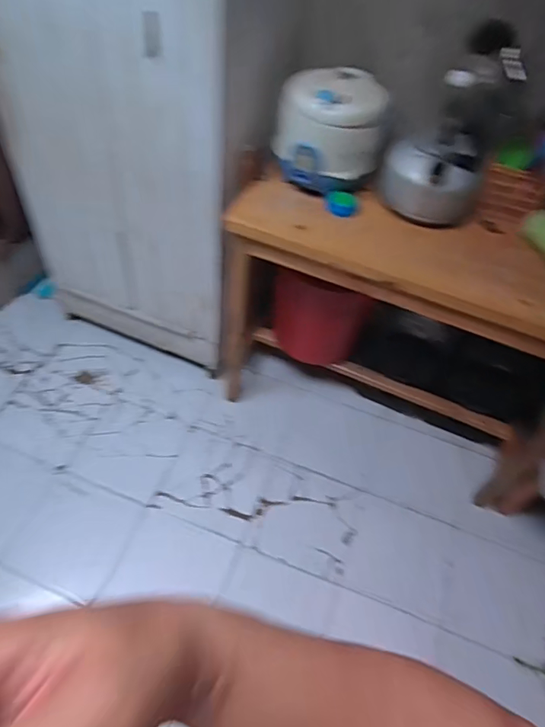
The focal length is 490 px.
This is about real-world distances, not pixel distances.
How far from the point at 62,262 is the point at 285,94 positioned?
95.1cm

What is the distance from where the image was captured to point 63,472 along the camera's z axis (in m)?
1.535

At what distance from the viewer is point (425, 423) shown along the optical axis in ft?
5.639

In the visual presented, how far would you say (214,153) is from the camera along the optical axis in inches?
47.35

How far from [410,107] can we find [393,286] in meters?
0.523

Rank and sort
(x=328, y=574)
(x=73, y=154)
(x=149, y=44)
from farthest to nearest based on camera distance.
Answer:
(x=328, y=574) > (x=73, y=154) > (x=149, y=44)

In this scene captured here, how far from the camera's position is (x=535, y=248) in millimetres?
1201

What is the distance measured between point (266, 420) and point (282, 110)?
3.156 ft

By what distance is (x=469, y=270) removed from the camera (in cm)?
114.3

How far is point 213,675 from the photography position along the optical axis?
208mm

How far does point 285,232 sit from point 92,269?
766 millimetres

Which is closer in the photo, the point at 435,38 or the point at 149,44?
the point at 149,44

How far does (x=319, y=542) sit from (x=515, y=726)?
1237 millimetres

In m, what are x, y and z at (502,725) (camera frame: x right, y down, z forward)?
(0.139, 0.218, 0.295)

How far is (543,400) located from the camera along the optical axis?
4.812 feet

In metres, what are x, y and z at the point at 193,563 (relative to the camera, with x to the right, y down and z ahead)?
(-0.232, 0.587, 1.433)

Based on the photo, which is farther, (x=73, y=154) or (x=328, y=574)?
(x=328, y=574)

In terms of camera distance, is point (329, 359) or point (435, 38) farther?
point (329, 359)

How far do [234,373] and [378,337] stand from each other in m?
0.496

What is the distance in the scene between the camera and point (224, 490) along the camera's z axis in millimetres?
1563

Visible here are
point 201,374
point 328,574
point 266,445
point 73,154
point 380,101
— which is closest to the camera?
point 380,101

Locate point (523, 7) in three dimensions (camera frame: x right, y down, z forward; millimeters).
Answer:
(558, -792, 1085)

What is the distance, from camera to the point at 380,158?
1230mm
